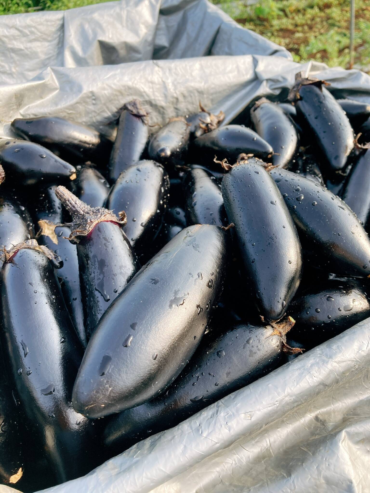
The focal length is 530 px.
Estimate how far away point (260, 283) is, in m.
0.420
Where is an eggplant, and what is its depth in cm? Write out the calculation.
Location: (154, 325)
Edges: (89, 416), (220, 229)
Apparent span = sqrt((220 - 89)^2 + (416 - 229)^2) = 228 px
Real span ≈ 16.0 cm
Depth = focal length * real span / apparent span = 530 * 16.0 / 228 = 37.2 cm
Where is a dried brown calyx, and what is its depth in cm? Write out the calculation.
Location: (85, 215)
Edges: (55, 194), (124, 225)
Apparent span = sqrt((124 - 55)^2 + (225 - 194)^2) = 76 px
Real span ≈ 6.9 cm
Depth = focal length * real span / apparent span = 530 * 6.9 / 76 = 48.1 cm
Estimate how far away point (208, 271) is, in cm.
40.4
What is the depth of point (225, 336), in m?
0.426
